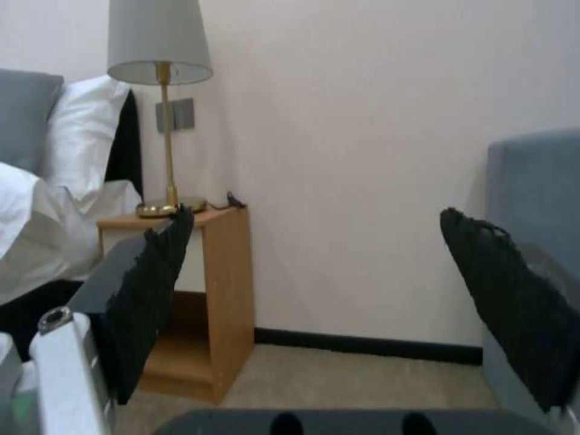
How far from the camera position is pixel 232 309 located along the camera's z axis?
1016mm

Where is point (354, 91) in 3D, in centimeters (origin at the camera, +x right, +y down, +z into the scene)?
(22.3, -32.9, 103.4)

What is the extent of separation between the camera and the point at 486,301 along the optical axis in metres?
0.097

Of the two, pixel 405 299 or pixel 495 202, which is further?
pixel 405 299

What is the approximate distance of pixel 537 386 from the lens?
0.263 feet

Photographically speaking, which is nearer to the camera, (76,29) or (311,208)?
(311,208)

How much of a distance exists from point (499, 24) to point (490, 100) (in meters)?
0.169

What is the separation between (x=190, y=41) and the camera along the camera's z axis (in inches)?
35.86

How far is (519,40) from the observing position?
89.2 cm

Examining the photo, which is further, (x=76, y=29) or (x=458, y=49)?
(x=76, y=29)

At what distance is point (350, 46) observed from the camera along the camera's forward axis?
3.362 ft

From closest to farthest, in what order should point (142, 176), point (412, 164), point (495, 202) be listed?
1. point (495, 202)
2. point (412, 164)
3. point (142, 176)

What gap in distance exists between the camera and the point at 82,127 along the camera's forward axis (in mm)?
1078

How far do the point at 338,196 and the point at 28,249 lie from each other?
911 millimetres

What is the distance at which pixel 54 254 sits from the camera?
0.800 m

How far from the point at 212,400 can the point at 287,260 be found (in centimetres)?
44.8

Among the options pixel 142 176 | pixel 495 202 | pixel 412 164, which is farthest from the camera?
pixel 142 176

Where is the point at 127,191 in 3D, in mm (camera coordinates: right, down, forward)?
(-670, -75, 1203)

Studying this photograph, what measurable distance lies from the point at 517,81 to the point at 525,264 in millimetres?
1083

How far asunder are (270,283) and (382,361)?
1.539 feet

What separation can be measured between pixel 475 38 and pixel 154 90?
1.194 meters

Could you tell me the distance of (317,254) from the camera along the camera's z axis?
1.121 metres

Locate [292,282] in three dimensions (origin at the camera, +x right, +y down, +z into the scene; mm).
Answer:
(8, 194, 1156)
